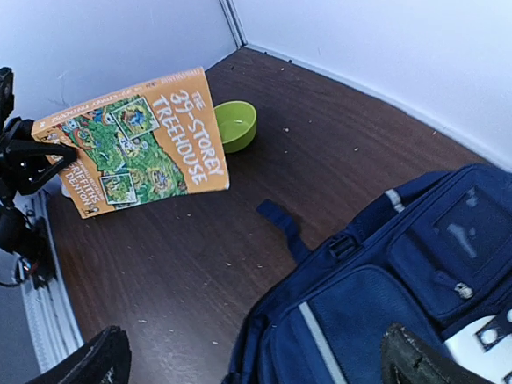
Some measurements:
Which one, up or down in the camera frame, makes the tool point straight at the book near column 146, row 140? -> up
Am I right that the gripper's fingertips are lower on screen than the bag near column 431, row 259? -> yes
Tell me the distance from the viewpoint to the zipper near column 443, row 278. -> about 10.1 inches
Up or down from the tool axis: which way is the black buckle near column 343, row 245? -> down
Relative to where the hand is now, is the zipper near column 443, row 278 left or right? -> right
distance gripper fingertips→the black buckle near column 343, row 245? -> about 11.3 inches
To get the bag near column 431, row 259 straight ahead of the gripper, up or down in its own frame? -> down
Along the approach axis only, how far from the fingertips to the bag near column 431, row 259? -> about 6.3 inches
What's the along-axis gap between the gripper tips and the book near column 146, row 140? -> about 9.0 inches
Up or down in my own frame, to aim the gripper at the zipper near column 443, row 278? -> down
